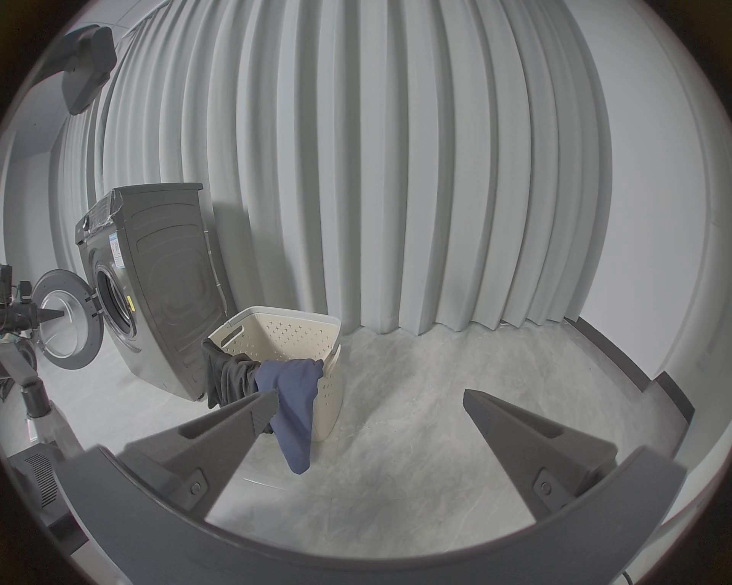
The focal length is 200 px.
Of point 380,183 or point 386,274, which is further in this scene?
point 386,274

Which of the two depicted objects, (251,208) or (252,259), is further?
(252,259)

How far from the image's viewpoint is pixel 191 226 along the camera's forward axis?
606 mm

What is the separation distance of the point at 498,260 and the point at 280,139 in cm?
121.7

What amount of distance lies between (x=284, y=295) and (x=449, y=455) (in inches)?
40.70

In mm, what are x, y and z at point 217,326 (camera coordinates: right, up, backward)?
(-696, -162, -779)

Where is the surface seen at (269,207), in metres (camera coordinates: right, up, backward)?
(-0.464, 0.401, -0.843)

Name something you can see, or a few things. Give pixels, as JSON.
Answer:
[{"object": "dark skirting", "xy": [632, 366]}]

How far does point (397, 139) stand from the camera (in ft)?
2.260

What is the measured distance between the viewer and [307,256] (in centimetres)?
89.8

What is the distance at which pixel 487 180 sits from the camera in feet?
2.354

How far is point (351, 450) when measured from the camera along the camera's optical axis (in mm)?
522

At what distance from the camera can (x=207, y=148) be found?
0.657 m

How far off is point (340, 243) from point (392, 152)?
0.443 metres

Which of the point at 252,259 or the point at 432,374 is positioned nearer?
the point at 432,374

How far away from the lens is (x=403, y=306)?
1055 mm

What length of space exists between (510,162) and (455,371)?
0.997 m

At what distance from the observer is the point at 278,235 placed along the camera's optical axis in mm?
924
